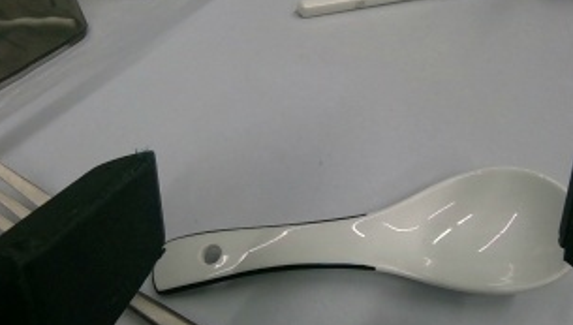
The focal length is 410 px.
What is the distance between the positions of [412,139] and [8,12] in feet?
0.554

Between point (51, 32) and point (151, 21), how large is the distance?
1.72 inches

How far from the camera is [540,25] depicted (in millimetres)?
212

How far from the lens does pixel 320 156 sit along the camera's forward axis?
16.3 cm

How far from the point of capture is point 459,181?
140mm

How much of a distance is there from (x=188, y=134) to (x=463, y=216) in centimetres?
10.9

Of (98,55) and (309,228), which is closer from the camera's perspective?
(309,228)

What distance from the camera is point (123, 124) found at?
17.1cm

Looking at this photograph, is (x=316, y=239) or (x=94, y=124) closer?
(x=316, y=239)

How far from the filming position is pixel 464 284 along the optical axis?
12.0 centimetres

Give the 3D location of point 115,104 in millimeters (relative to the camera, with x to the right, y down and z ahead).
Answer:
(-71, -25, 177)

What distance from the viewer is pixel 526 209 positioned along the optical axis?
0.424 ft

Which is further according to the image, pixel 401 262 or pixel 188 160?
pixel 188 160

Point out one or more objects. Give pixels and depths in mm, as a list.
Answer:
- spoon (369, 237): 130 mm

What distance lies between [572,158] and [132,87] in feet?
0.630

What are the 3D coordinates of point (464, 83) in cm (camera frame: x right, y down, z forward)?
(8.6, -3.8, 18.6)

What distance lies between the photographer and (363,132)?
170 mm

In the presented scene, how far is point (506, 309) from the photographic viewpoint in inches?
5.10
